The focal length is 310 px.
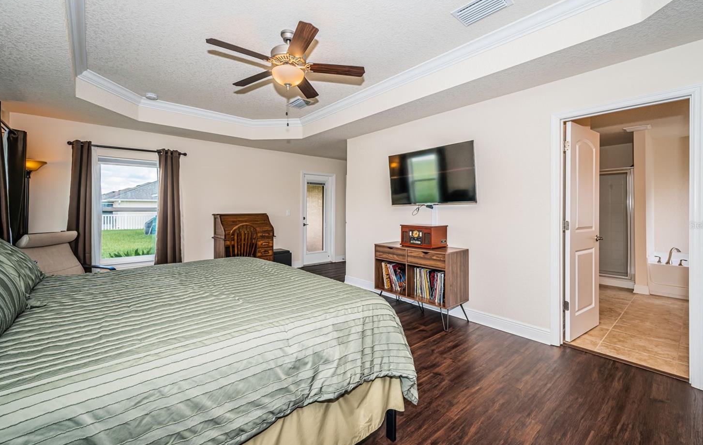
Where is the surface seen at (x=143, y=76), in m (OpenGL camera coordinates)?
(-2.15, 1.51, -3.13)

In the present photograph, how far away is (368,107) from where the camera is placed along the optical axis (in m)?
3.63

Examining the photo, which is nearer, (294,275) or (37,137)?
(294,275)

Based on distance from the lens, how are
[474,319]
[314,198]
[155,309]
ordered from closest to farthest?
[155,309]
[474,319]
[314,198]

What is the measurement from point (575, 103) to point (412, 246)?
76.8 inches

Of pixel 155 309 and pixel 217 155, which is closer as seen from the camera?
pixel 155 309

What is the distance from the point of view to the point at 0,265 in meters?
1.27

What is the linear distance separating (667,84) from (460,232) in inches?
76.8

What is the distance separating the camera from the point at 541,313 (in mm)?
2869

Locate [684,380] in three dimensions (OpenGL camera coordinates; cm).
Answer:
(232, -111, -219)

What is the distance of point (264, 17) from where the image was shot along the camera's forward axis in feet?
7.33

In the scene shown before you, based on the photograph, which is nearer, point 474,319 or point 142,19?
point 142,19

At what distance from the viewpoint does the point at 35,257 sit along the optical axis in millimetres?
2797

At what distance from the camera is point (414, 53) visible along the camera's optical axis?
2739 millimetres

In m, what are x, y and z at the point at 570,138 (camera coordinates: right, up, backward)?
(1.94, 0.75, -2.78)

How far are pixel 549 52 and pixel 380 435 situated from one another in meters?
2.78

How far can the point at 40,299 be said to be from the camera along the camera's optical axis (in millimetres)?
1462

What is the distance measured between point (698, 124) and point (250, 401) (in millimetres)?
3152

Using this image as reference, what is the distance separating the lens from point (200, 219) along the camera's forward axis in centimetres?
491

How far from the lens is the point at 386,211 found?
435 cm

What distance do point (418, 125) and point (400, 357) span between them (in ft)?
9.86

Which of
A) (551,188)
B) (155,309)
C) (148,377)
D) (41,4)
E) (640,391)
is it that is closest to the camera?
(148,377)

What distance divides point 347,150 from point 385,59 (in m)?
2.19
